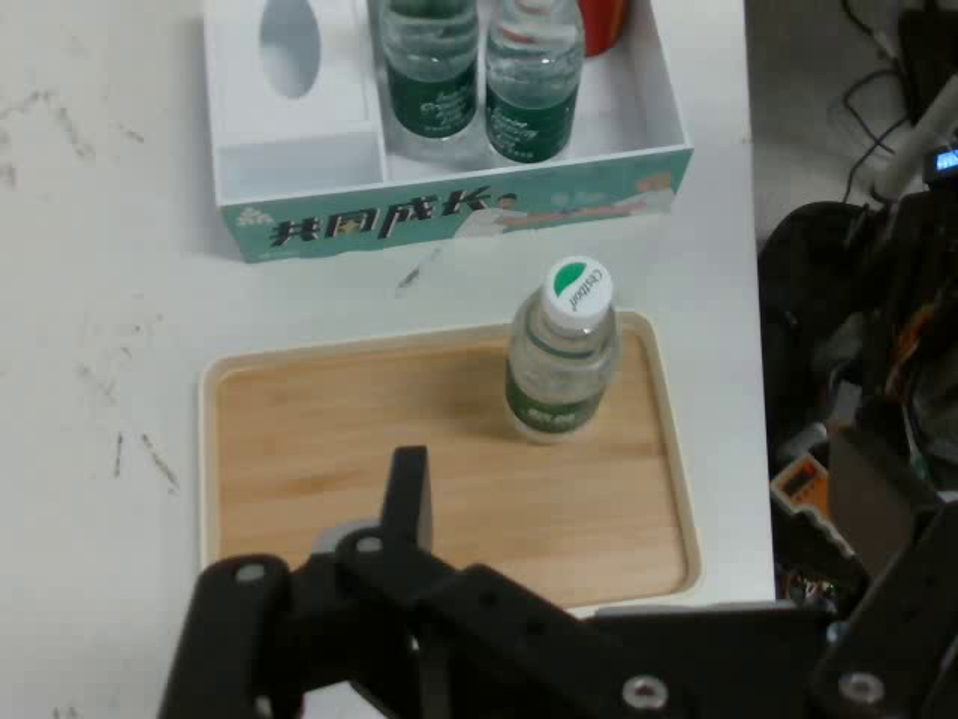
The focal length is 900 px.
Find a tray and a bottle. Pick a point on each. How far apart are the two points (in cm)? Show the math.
Tray: at (328, 450), depth ≈ 57.8 cm
Bottle: at (563, 367), depth ≈ 46.1 cm
Difference across the image ≈ 14.9 cm
Depth difference = 57.8 − 46.1 = 11.7 cm
Total distance = √(difference across the image² + depth difference²) = √(14.9² + 11.7²) = 18.9 cm
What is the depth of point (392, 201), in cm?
57.4
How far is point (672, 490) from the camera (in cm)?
57.3
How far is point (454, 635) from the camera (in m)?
0.11
